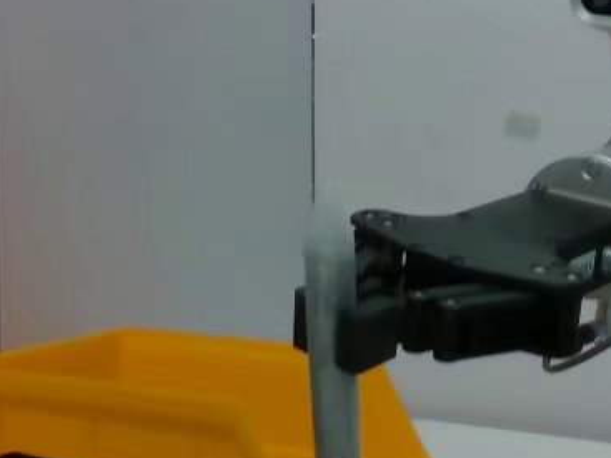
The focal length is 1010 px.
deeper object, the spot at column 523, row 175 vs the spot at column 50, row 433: The spot at column 523, row 175.
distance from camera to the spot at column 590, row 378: 87.2 cm.
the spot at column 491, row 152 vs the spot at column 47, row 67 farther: The spot at column 491, row 152.
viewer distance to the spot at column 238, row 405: 44.8 cm.
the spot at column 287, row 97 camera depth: 91.8 cm.
